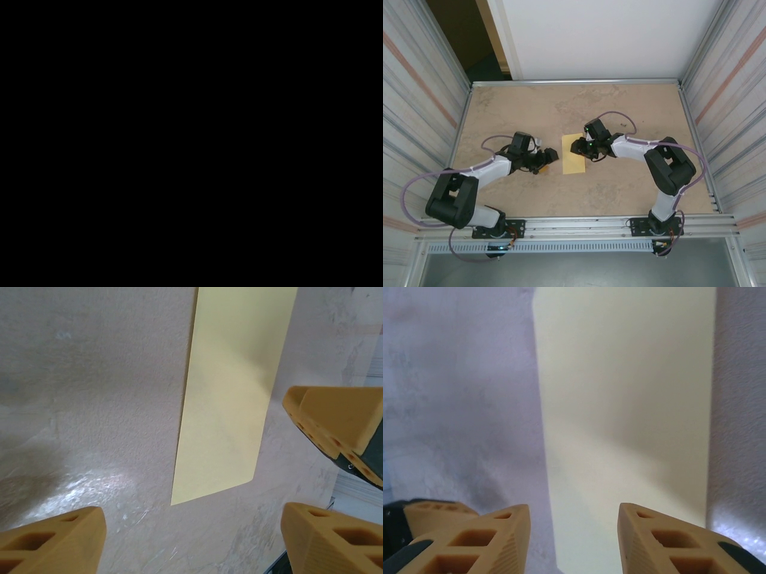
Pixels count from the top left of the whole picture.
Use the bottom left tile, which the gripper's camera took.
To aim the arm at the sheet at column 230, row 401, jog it 3.0 centimetres to the right and 1.2 centimetres up.
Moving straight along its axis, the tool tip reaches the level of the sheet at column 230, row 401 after 10.2 centimetres.
